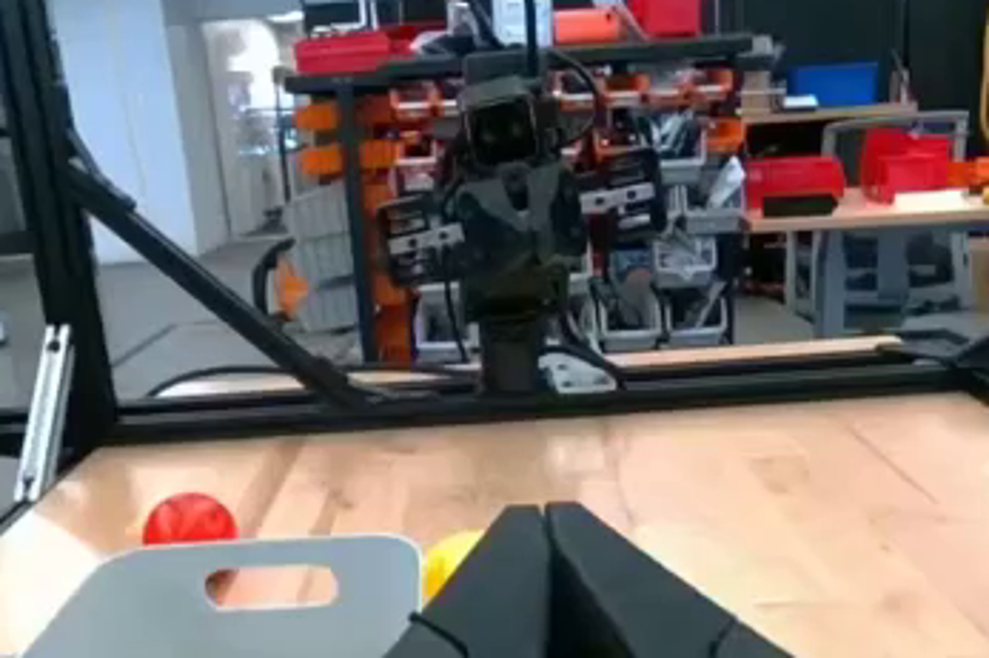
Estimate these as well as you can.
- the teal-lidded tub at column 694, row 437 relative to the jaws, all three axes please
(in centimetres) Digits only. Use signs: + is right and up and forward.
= Teal-lidded tub not visible.
